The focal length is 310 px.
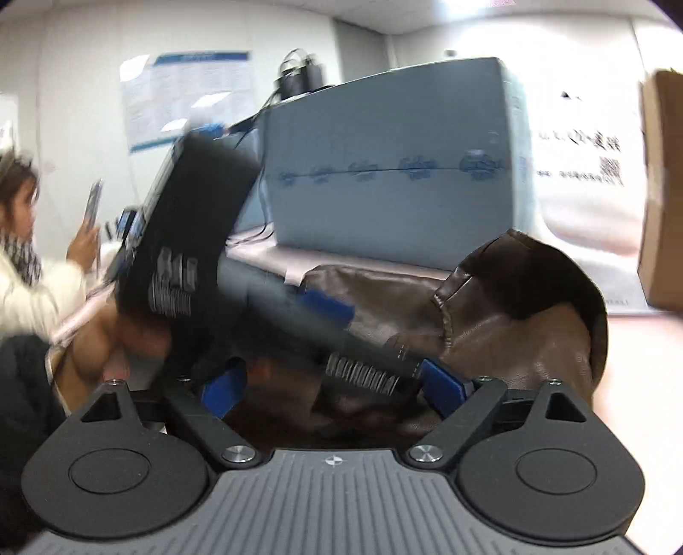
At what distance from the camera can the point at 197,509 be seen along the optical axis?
0.040 metres

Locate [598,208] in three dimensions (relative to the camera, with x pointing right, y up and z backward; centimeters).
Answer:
(45.3, 12.9, -38.6)

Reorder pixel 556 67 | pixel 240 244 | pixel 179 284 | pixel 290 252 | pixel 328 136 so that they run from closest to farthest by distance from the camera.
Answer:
pixel 179 284
pixel 328 136
pixel 290 252
pixel 240 244
pixel 556 67

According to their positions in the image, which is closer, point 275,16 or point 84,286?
point 84,286

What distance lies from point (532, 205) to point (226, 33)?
3.079m

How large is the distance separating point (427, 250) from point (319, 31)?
371.4 centimetres

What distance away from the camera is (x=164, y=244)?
0.114 m

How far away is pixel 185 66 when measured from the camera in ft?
6.569

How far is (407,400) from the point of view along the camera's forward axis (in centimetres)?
15.3

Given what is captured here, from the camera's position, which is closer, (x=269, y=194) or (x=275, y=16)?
(x=269, y=194)

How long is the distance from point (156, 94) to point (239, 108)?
0.788 m

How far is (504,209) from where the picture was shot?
33.0cm

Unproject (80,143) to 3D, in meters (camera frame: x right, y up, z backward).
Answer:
(-1.835, 1.026, -1.606)

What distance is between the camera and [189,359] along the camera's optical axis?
14.3 centimetres

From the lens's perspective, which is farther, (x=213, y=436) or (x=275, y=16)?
(x=275, y=16)

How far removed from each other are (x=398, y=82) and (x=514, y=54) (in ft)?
13.004

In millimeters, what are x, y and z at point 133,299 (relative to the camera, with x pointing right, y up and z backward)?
(-87, -7, -121)

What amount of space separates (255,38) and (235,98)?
2.422ft

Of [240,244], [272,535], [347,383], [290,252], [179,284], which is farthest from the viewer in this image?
[240,244]

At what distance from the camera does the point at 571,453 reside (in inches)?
1.81

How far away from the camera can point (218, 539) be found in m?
0.034

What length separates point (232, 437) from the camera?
6.3 cm

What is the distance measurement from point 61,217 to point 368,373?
251.6 cm
